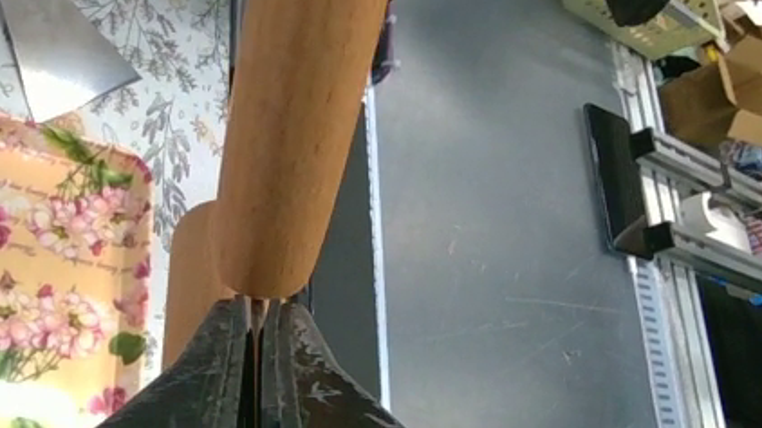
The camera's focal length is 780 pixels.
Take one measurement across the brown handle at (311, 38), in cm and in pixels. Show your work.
Actual span: about 2.1 cm
Edge pixels: (245, 24), (372, 51)
Span in the image = sqrt((372 - 245)^2 + (51 - 24)^2) = 130 px
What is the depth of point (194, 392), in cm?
9.4
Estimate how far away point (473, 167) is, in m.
0.675
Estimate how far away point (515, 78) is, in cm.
75.8
